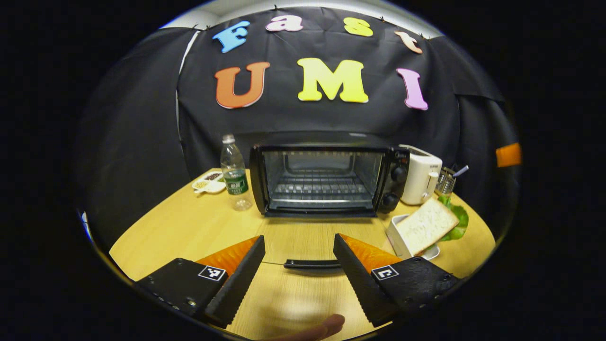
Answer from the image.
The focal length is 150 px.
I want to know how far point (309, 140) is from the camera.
29.5 cm
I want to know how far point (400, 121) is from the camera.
57.8 cm
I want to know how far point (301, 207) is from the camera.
33.5 cm
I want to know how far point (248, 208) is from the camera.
37.3 cm
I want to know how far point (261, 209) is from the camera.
32.9 cm
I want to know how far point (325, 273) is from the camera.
19.6 cm
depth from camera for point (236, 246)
10.8 cm
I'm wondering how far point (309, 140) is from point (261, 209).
20.1 cm
